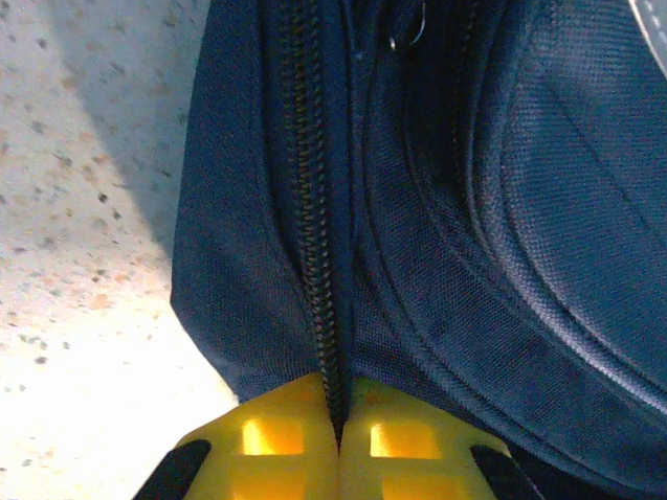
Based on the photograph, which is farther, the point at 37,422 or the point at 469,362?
the point at 469,362

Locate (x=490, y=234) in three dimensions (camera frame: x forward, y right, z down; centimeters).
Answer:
(11.8, 4.6, -0.4)

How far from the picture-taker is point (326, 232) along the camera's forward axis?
0.249ft

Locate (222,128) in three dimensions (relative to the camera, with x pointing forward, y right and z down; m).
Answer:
(0.100, -0.027, -0.030)

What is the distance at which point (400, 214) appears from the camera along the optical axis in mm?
121

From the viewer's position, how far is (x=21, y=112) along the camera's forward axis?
0.294 ft

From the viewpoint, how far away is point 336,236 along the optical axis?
0.077 meters

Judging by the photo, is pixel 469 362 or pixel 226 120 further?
pixel 469 362

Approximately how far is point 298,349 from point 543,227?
0.265 ft

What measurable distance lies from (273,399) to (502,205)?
8.2 centimetres

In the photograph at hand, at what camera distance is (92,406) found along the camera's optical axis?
11.5 cm

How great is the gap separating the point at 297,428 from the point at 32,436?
0.284ft

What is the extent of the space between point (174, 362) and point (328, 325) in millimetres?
68

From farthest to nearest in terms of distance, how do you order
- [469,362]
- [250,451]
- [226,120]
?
[469,362], [226,120], [250,451]

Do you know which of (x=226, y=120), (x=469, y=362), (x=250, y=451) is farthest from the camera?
(x=469, y=362)

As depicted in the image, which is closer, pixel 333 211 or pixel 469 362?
pixel 333 211

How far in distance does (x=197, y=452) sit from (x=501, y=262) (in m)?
0.097

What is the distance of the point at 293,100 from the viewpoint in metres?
0.071

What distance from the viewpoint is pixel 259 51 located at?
0.094 meters

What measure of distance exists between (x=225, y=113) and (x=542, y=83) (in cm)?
8.7

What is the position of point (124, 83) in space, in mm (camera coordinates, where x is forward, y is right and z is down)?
(97, -50, -40)

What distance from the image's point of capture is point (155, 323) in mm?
117

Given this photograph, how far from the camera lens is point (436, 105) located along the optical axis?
0.114m
